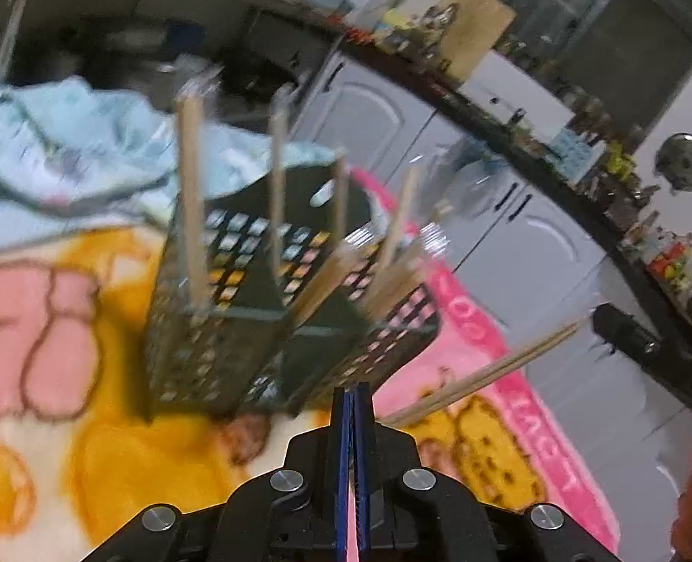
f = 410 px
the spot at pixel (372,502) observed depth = 3 in
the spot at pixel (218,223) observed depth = 9 in
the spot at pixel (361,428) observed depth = 4 in
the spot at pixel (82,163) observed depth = 12 in
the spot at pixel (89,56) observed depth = 26 in
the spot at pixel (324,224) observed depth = 11 in
